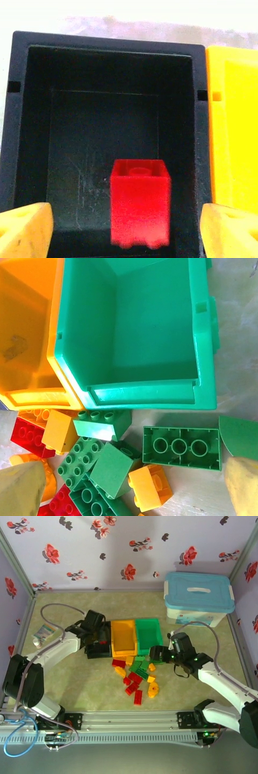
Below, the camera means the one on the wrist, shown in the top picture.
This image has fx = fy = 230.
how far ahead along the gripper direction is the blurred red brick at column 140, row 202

approximately 0.022 m

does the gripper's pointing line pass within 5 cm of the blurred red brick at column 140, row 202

yes

